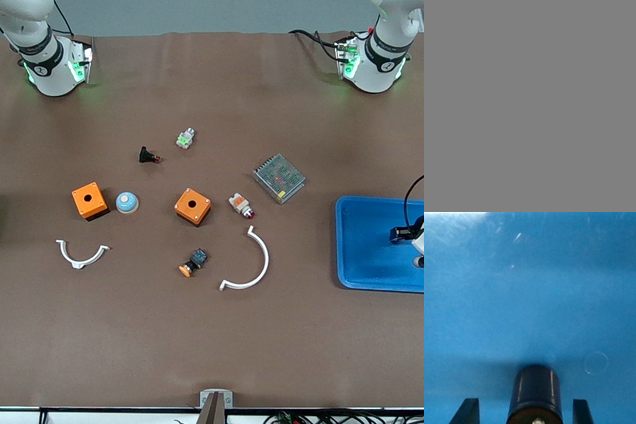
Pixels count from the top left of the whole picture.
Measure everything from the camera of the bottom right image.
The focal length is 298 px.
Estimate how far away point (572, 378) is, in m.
0.195
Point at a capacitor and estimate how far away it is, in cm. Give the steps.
Location: (536, 410)
Edge pixels: (509, 409), (561, 409)
Span in the image = 561 − 509 = 52 px
Physical span ≈ 2.8 cm
Depth = focal length × physical span ÷ span in the image = 298 × 2.8 ÷ 52 = 16.0 cm
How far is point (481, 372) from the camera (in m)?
0.193
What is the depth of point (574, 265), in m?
0.172
